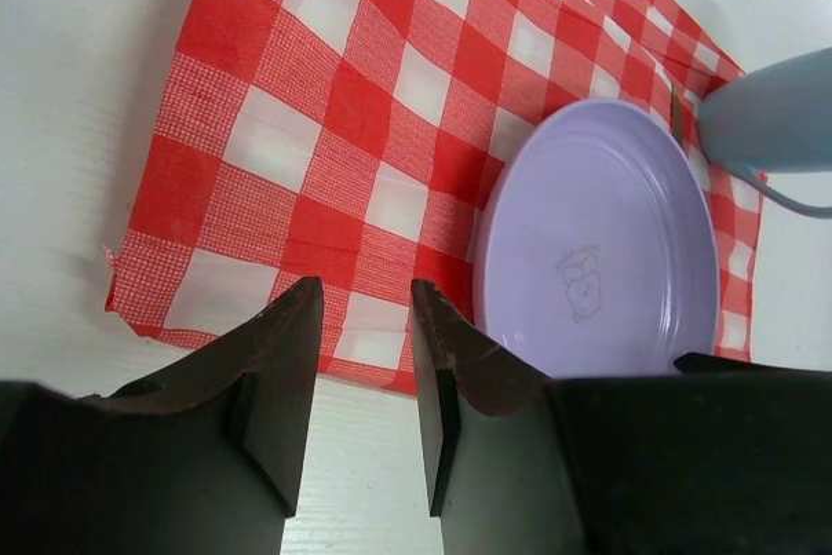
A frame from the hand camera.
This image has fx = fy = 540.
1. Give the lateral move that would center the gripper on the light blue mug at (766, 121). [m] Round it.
right 0.25 m
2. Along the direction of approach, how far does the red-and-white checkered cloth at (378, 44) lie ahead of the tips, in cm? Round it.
~11 cm
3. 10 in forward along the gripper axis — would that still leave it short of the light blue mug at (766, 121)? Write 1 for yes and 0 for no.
0
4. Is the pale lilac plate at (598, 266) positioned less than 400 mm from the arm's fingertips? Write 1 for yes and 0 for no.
1
